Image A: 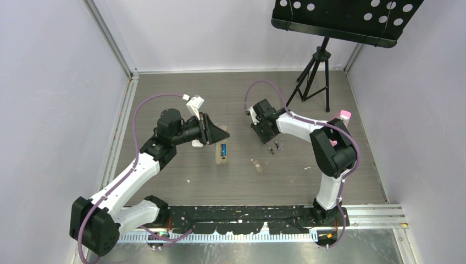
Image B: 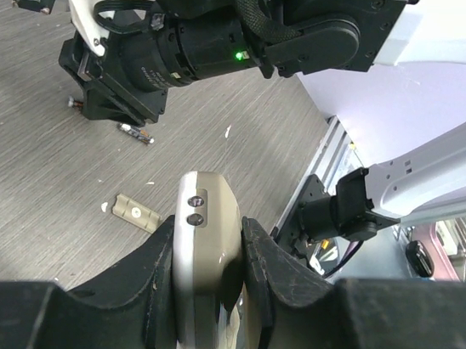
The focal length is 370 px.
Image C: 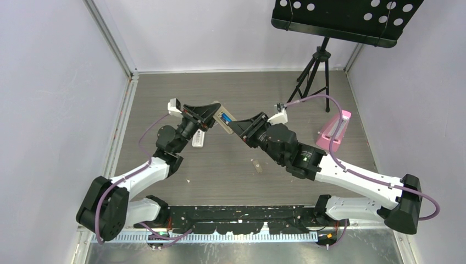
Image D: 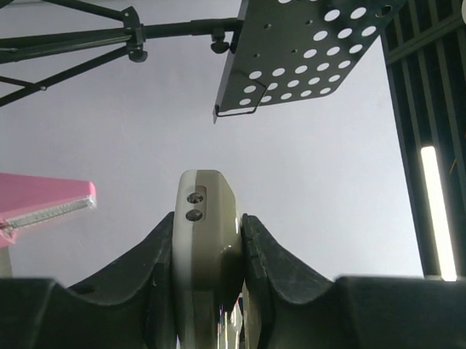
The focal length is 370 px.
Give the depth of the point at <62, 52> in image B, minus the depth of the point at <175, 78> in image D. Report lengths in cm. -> -53.3 cm.
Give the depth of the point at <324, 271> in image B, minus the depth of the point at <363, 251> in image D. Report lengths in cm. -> -31.1 cm.
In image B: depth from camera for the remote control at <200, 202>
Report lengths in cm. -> 11.8 cm.
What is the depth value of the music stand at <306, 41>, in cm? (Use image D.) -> 57.4 cm.
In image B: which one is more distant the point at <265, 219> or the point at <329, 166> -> The point at <329, 166>.
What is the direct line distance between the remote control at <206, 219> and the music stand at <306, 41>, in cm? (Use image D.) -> 52.8 cm.
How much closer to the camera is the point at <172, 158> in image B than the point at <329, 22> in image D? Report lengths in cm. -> 9.6 cm.
